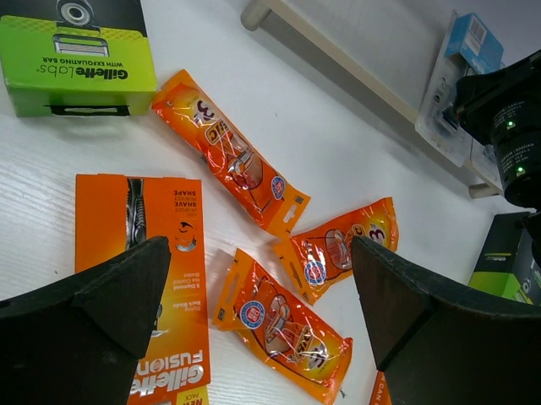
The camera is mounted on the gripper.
Q: Is it true that the part of the orange box at (121, 211) is anywhere but the left half of the image?
A: no
Q: Is the lime-green box at (76, 56) closest to the left or right edge of the photo?
A: left
